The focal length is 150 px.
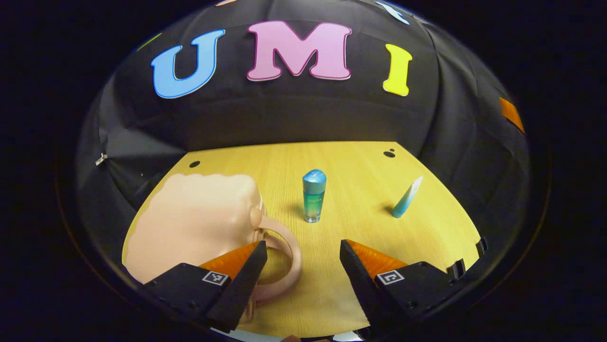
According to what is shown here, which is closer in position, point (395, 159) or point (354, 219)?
point (354, 219)

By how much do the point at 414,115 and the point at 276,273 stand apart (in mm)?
902

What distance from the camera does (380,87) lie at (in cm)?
47.3

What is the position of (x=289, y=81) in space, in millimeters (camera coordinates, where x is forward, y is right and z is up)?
(428, -58, 353)

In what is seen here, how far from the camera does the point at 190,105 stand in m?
0.394

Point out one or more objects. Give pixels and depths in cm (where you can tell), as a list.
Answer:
- tube (407,197): 27.4 cm
- bottle (314,195): 26.9 cm
- pink suitcase (194,223)

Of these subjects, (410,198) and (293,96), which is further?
(293,96)

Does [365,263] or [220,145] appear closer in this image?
[365,263]

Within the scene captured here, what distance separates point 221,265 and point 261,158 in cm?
50.4

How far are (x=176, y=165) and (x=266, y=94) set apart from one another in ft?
1.728

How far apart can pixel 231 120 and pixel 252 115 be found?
0.089 m

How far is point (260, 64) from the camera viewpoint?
0.352 metres

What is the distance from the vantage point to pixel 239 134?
1.835 ft

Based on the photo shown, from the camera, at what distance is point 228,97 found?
0.423 meters

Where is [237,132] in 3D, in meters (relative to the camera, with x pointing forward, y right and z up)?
(0.549, -0.277, 0.190)

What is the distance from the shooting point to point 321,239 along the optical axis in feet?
0.970

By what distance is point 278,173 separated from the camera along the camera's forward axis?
1.588ft

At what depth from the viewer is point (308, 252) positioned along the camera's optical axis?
267mm
